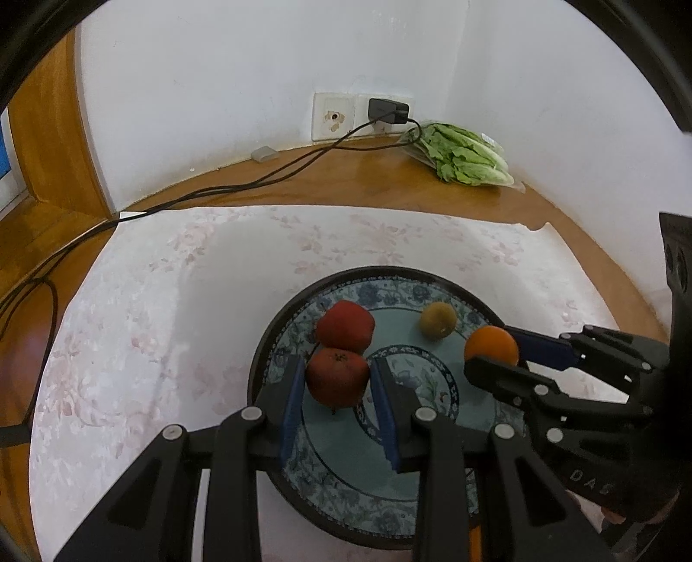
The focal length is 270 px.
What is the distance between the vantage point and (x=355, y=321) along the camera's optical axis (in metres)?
0.138

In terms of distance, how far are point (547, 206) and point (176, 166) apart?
68.9 cm

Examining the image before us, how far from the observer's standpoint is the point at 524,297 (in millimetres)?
212

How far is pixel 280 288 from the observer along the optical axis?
0.191 meters

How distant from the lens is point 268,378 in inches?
5.20

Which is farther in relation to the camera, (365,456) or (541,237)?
(541,237)

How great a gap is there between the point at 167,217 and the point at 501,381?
32.4 cm

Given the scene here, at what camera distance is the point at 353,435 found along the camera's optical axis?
4.93 inches

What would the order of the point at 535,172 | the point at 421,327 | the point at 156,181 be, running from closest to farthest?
the point at 421,327 < the point at 156,181 < the point at 535,172

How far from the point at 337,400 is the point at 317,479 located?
42 mm

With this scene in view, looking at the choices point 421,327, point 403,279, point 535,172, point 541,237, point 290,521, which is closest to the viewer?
point 290,521

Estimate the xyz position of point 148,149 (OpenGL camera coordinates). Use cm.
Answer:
(-23.6, 18.5, -23.6)

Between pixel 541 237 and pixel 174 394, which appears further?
pixel 541 237

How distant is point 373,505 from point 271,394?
79 mm

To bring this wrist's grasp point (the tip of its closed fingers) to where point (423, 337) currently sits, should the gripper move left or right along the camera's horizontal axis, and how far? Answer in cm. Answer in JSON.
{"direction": "right", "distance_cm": 5.9}

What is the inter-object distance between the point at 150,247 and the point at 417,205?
0.300m

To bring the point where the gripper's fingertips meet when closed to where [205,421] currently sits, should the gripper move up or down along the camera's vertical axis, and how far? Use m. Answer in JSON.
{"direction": "down", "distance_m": 0.035}

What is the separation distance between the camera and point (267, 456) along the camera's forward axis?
0.064 metres

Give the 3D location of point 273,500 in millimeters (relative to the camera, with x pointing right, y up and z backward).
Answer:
(-30, -102, -101)

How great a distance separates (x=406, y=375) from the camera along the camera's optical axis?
15.1 cm

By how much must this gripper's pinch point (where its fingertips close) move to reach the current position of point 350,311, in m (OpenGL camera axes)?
(0.009, 0.026, -0.010)

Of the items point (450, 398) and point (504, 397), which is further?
point (450, 398)

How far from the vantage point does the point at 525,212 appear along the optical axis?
35.6 centimetres

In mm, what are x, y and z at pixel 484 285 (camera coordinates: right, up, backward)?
(137, 10, -216)

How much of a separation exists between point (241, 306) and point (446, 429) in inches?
5.92

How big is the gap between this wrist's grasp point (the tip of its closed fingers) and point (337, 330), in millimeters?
18

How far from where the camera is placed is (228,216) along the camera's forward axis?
0.811 ft
